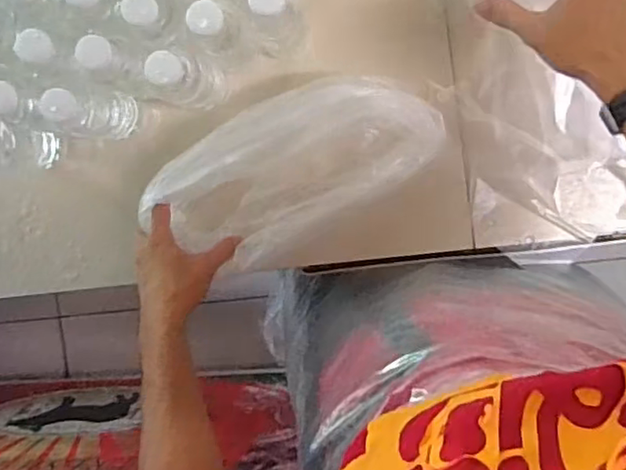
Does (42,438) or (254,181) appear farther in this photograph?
(42,438)

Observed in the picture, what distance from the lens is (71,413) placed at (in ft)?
4.42

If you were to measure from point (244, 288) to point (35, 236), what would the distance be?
2.321ft

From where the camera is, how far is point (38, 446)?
1.13 m

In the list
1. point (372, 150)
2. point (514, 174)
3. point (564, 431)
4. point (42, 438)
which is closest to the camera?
point (564, 431)

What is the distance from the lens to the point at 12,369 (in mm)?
1579

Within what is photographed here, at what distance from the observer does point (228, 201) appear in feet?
2.15

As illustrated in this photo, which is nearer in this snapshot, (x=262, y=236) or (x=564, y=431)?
(x=564, y=431)

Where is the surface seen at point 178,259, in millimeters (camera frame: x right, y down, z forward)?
(-135, 22, 591)

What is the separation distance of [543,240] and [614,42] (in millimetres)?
261

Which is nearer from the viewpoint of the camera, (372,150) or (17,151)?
(372,150)

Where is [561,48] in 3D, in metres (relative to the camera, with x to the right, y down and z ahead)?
(0.199, -0.151, 0.470)

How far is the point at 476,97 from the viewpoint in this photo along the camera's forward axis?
0.65 m

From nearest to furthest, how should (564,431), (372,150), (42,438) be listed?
1. (564,431)
2. (372,150)
3. (42,438)

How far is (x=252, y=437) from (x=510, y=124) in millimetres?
806

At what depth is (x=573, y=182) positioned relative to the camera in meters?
0.65

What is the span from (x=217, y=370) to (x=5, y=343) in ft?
2.17

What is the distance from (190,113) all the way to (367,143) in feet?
0.73

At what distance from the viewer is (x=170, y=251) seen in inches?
23.42

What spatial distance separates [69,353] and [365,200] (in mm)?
1263

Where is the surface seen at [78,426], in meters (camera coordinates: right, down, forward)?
(-0.482, 0.385, 1.233)

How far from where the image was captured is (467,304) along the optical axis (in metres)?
0.55

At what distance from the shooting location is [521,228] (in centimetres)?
66.8
